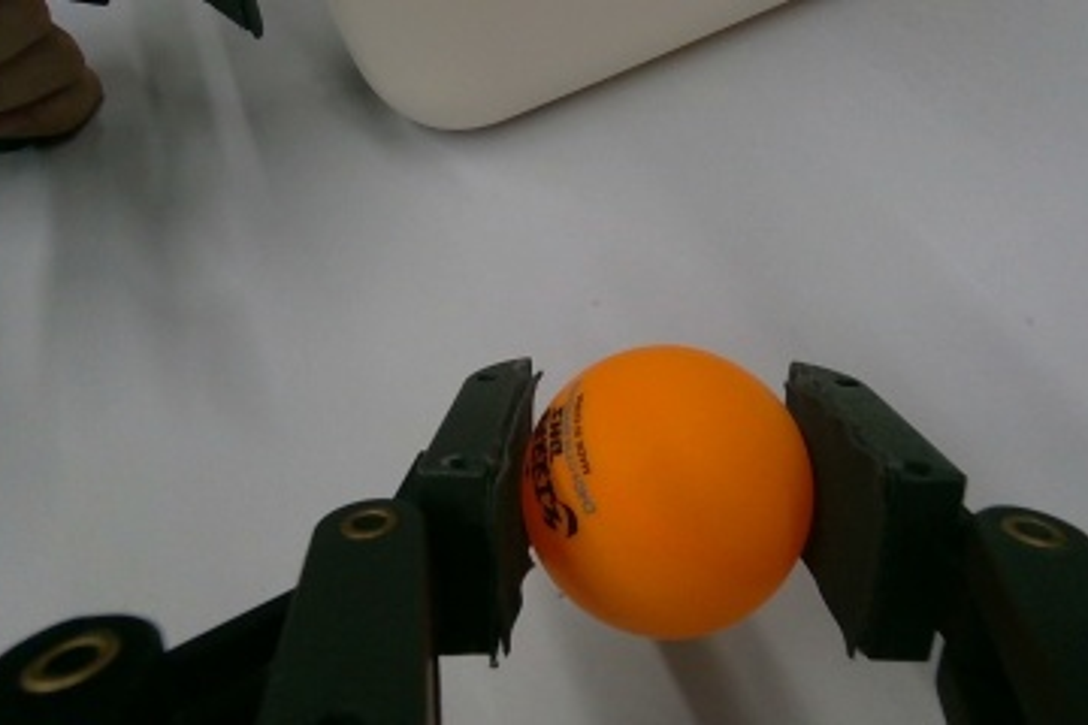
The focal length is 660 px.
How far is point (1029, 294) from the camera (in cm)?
15.9
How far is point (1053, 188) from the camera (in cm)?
17.4
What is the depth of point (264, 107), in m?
0.230
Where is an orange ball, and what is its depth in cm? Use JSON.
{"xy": [669, 475], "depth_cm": 7.3}
